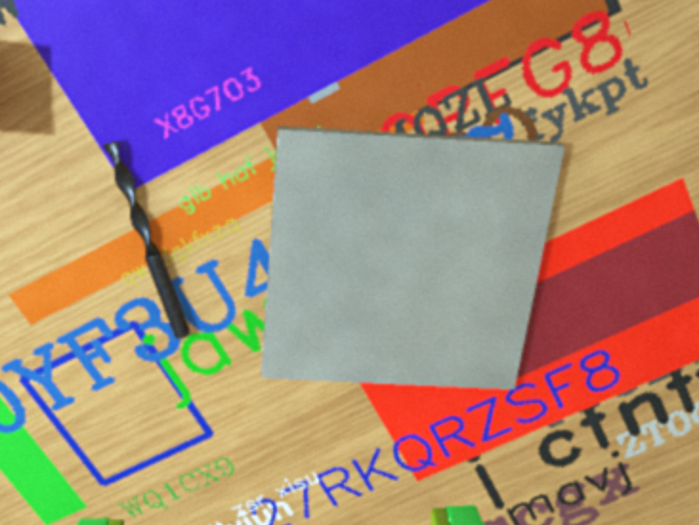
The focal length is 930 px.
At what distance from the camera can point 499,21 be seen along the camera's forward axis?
34.1 centimetres

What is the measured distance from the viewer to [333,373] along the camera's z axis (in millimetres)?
390

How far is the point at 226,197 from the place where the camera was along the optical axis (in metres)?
0.358

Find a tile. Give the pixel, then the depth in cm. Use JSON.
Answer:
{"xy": [403, 256], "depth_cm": 37.1}

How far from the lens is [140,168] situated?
35.0 cm

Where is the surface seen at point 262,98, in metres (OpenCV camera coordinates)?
(-0.032, -0.061, 0.344)

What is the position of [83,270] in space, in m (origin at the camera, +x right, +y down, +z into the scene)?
(-0.107, 0.003, 0.365)

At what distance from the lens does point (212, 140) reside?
0.349m

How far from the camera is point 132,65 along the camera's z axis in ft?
1.096

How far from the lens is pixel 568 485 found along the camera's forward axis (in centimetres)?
43.2

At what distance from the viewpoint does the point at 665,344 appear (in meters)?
0.405
